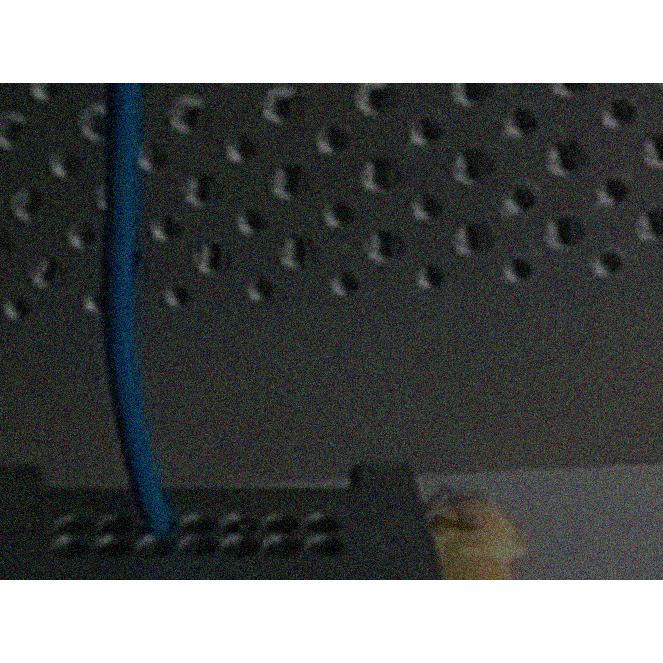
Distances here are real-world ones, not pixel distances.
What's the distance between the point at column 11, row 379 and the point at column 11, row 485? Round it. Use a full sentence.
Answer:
The point at column 11, row 379 and the point at column 11, row 485 sit about 24 cm from each other.
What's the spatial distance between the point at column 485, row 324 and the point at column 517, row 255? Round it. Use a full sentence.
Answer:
The Euclidean distance from the point at column 485, row 324 to the point at column 517, row 255 measures 2 cm.
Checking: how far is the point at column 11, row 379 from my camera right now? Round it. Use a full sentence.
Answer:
From the viewpoint of this photo, the point at column 11, row 379 is 35 cm away.
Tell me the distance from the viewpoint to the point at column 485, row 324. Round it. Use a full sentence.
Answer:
The z-distance from the camera to the point at column 485, row 324 is 34 cm.
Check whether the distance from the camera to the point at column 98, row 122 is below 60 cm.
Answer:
Yes
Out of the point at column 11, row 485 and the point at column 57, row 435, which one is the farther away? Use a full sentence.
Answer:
Comparing the point at column 57, row 435 and the point at column 11, row 485, the more distant object is the point at column 57, row 435.
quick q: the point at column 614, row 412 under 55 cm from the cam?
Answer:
Yes
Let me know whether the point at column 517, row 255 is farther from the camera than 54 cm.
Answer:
No
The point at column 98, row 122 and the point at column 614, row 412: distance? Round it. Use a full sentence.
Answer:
The point at column 614, row 412 lies at a distance from the point at column 98, row 122 of about 15 cm.
